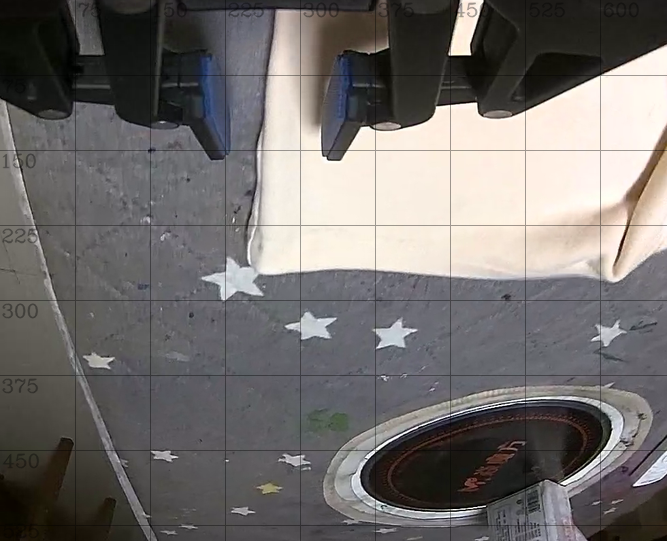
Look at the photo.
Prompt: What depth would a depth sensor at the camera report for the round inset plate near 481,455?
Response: Approximately 41.3 cm.

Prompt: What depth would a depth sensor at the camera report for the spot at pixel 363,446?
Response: Approximately 38.4 cm.

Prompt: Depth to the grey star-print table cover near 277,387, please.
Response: Approximately 32.1 cm.

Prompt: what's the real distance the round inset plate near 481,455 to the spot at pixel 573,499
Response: Approximately 22.1 cm.

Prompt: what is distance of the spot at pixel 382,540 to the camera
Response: Approximately 58.2 cm.

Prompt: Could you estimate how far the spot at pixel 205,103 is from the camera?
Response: Approximately 9.8 cm.

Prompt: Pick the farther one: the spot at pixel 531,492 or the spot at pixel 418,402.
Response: The spot at pixel 531,492.

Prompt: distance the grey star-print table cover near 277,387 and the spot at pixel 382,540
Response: Approximately 39.0 cm.

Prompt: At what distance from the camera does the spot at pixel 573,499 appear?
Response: Approximately 51.7 cm.

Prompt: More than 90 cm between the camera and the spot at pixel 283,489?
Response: No.

